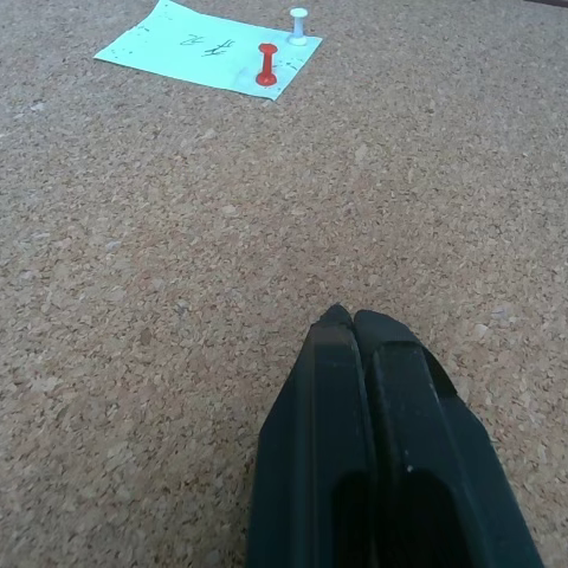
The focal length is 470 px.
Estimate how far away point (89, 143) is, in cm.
14.4
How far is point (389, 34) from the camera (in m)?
0.19
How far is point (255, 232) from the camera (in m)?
0.12
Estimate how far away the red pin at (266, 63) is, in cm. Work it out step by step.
Actual span ≈ 1.5 cm
Opposite edges: (265, 87), (267, 43)
Span in the image = √((267 - 265)² + (87 - 43)²) = 44 px
Depth = focal length × actual span / span in the image = 470 × 1.5 / 44 = 16.0 cm
